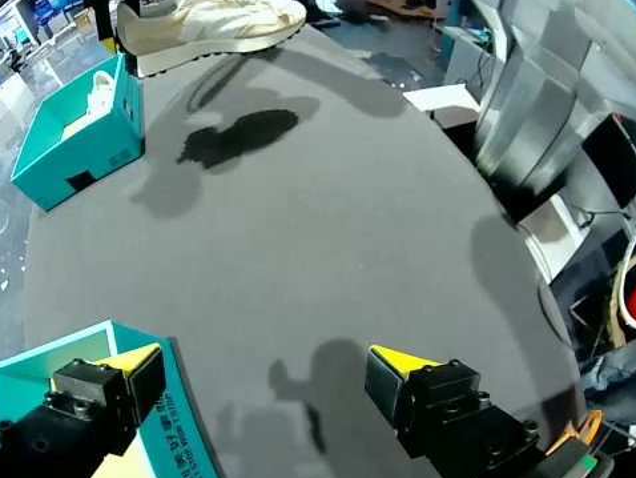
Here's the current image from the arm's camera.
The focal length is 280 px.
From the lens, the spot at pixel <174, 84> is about 25in away.
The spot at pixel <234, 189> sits 18in from the camera.
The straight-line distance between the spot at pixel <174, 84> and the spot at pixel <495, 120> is 36in.
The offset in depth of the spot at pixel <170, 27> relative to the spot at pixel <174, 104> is -13in.
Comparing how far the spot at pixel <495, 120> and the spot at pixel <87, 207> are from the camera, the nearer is the spot at pixel <87, 207>.
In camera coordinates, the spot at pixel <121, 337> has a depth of 9in.
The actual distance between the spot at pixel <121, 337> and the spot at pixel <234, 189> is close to 12in.
